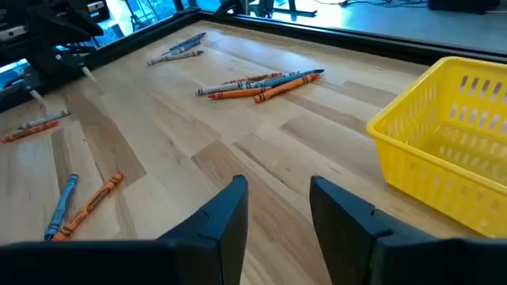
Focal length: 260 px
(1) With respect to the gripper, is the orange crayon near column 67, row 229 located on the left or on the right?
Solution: left
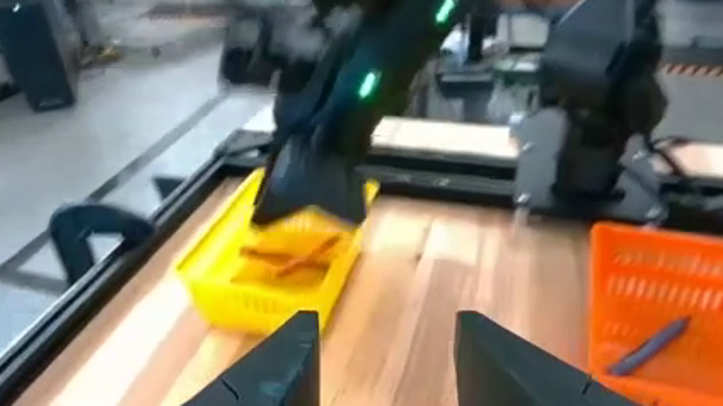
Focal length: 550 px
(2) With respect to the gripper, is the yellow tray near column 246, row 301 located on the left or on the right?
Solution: left
